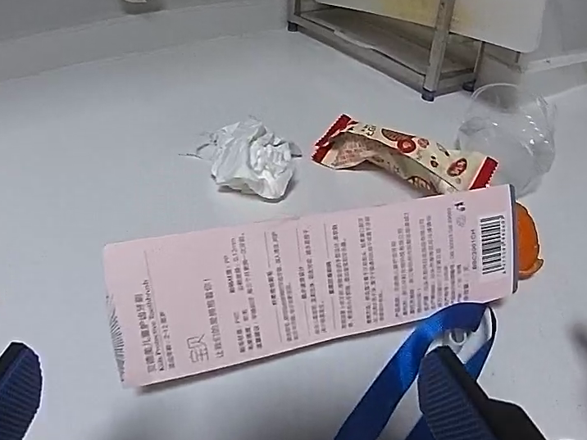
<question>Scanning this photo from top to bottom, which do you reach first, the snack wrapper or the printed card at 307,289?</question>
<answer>the snack wrapper</answer>
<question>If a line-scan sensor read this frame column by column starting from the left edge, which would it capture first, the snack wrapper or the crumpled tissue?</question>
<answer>the crumpled tissue</answer>
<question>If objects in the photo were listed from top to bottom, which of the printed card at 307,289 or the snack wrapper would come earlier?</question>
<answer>the snack wrapper</answer>
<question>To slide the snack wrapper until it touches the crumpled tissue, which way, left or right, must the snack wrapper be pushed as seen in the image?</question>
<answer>left</answer>
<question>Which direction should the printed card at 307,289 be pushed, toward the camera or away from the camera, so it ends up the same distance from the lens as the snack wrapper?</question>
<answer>away from the camera</answer>
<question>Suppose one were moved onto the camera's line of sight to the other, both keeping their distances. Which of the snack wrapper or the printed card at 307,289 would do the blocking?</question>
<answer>the printed card</answer>
